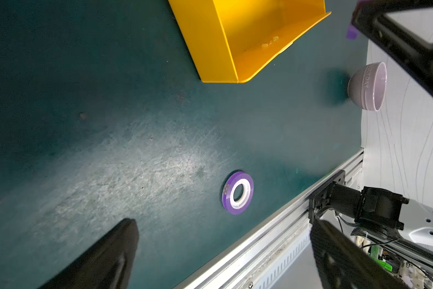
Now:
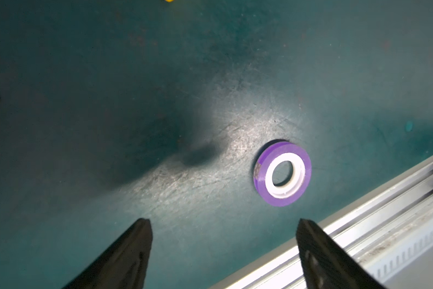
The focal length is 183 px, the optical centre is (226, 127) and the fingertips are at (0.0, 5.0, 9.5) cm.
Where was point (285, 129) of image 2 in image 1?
[242, 164]
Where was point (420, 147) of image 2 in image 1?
[300, 183]
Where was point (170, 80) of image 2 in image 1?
[191, 124]
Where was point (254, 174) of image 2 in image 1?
[224, 191]
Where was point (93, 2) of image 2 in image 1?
[163, 71]
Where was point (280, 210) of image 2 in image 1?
[233, 218]
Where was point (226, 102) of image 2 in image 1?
[216, 143]
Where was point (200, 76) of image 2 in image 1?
[207, 124]
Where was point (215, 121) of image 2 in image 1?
[208, 154]
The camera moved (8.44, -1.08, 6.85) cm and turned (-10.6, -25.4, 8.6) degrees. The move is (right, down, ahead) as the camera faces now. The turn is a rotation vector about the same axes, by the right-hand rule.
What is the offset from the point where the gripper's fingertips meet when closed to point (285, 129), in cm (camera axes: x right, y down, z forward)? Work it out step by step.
Same point in image 1: (242, 164)
Lens distortion: small
With the camera's turn undone = (242, 164) rotated by (10.6, 25.4, -8.6) degrees = (336, 122)
Shift in x = 336 - 285 = 51 px
Pixels from centre = 336 - 226 = 110 px
Depth = (focal length · move right - pixels from centre · move ahead) / shift = (183 · 8.44 - 110 · 6.85) / 51 = (1544.52 - 753.5) / 51 = 791.02 / 51 = 15.5 cm
Right of the camera = (x - centre x) · depth / focal length = (285 - 226) · 15.5 / 183 = 5.0 cm
Down from the camera = (y - centre y) · depth / focal length = (129 - 127) · 15.5 / 183 = 0.2 cm
From the fingertips = (right, down, depth) - fingertips = (5.0, 0.2, 15.5) - (0.0, 5.0, 9.5) = (5.0, -4.8, 6.0) cm
Between the fingers? no
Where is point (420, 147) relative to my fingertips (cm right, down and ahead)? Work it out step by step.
Same point in image 1: (300, 183)
Lens distortion: small
With the camera's turn undone = (300, 183) rotated by (10.6, 25.4, -8.6) degrees = (427, 138)
Shift in y = 138 - 147 = -9 px, too small to triangulate
Depth ≈ 21.2 cm
Right of the camera ≈ 22.6 cm
Down from the camera ≈ 2.2 cm
From the fingertips = (right, down, depth) - fingertips = (22.6, 2.2, 21.2) - (0.0, 5.0, 9.5) = (22.6, -2.8, 11.7) cm
Between the fingers? no
